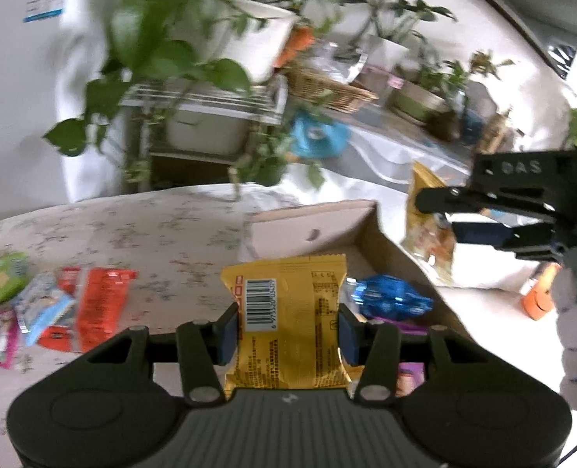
Looking through the camera, the cardboard box at <313, 222> is about 34.4cm away.
The camera depth at the floral tablecloth at <156, 228> is 36.8cm.
Depth-wise, of the yellow barcode packet at <287, 325> and the spot at <183, 267>, the nearer is the yellow barcode packet at <287, 325>.
In this image, the depth of the spot at <246, 317> is roughly 12.9cm.
Relative to the camera, the spot at <114, 280> is deeper than the spot at <441, 375> by 18.6cm.
The depth of the spot at <264, 308> is 13.0cm.
From the lens, the spot at <361, 141> is about 49.8cm away.
The yellow barcode packet at <287, 325> lies at a distance from the floral tablecloth at <156, 228> of about 30.4cm.
